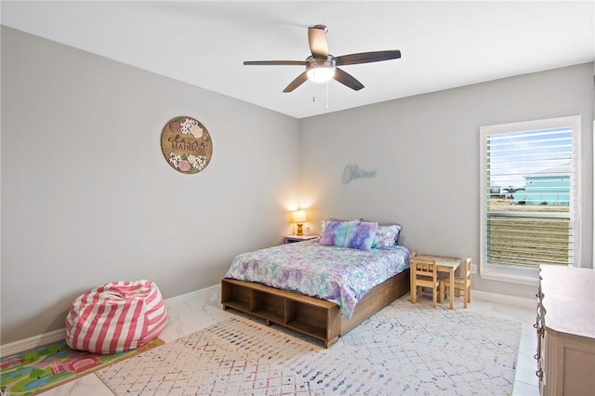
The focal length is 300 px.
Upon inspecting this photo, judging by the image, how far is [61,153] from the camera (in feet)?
9.15

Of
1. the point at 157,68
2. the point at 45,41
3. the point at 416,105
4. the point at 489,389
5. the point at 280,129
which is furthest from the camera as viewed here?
the point at 280,129

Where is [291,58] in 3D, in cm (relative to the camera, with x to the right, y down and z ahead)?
(-6, -142, 307)

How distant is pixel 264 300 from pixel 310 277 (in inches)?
31.9

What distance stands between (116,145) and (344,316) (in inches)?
113

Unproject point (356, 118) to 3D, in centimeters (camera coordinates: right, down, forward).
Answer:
(93, -125, 475)

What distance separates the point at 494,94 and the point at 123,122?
424cm

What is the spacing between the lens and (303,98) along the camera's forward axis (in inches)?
170

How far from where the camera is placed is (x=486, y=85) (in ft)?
12.0

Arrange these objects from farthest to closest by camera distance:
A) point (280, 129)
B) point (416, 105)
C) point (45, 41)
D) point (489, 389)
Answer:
1. point (280, 129)
2. point (416, 105)
3. point (45, 41)
4. point (489, 389)

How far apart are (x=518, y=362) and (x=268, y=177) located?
3.75 meters

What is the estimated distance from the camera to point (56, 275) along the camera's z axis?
276 cm

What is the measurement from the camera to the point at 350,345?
262 cm

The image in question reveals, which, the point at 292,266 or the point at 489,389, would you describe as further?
the point at 292,266

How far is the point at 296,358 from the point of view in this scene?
95.8 inches

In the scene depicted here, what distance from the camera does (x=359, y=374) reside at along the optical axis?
2.21 metres

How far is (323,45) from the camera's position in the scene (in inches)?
92.0

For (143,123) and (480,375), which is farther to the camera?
(143,123)

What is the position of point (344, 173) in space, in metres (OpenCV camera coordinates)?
(0.76, -0.40, 4.91)

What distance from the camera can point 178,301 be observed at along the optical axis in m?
3.66

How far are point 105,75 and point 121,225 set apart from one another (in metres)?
1.54

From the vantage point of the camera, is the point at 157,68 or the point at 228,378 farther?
the point at 157,68

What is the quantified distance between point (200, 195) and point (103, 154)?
1196 millimetres
